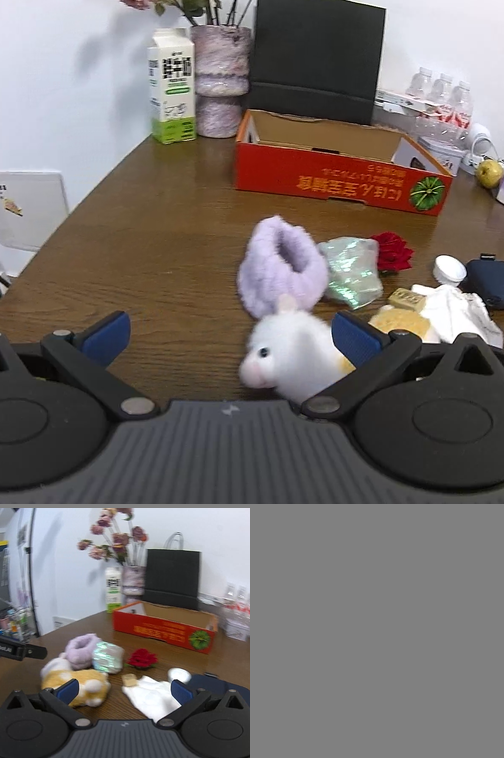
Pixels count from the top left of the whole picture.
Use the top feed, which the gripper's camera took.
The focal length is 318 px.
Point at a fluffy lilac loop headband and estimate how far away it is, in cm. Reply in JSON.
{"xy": [282, 269], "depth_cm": 22.9}
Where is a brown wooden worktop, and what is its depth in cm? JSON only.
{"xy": [157, 223], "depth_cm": 36.9}
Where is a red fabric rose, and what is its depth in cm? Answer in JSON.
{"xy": [393, 251], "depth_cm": 29.3}
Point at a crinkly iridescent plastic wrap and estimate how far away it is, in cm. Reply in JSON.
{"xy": [352, 275], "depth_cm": 24.2}
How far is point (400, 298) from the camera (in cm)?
26.0
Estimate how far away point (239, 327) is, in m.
0.251
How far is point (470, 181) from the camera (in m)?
0.591
